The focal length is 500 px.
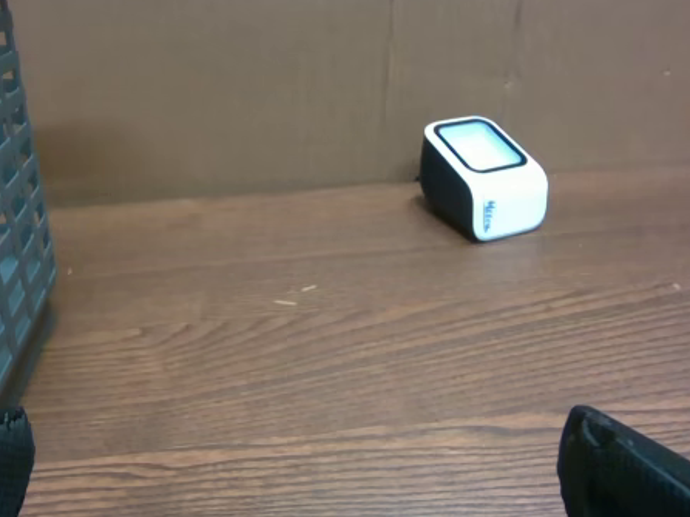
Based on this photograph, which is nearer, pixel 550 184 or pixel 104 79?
pixel 104 79

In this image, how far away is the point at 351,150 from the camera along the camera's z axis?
0.619 metres

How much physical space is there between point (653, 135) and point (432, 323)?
46.9 centimetres

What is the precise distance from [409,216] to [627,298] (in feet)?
0.721

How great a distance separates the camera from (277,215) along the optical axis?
566 mm

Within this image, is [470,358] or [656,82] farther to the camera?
[656,82]

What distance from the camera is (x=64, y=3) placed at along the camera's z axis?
492 mm

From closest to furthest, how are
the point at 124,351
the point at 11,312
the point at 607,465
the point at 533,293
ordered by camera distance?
the point at 607,465 → the point at 11,312 → the point at 124,351 → the point at 533,293

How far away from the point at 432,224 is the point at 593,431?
18.54 inches

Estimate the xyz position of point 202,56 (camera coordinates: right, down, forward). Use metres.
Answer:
(-0.158, -0.224, 0.540)

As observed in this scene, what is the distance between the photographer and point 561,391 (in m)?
0.342

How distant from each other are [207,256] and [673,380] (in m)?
0.382

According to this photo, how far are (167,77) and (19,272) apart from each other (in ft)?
1.056

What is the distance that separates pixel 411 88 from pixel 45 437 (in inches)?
19.91

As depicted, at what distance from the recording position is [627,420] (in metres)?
0.323

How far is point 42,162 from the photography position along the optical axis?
564 mm

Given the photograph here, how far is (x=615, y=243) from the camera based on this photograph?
0.515 metres

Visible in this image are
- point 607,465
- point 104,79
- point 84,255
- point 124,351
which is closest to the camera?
point 607,465

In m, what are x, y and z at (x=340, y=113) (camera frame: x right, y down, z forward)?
(-0.007, -0.171, 0.595)

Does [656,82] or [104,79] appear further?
[656,82]

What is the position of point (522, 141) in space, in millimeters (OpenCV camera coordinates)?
(218, -146, 649)

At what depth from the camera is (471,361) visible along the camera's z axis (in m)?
0.364

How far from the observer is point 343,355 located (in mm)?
364
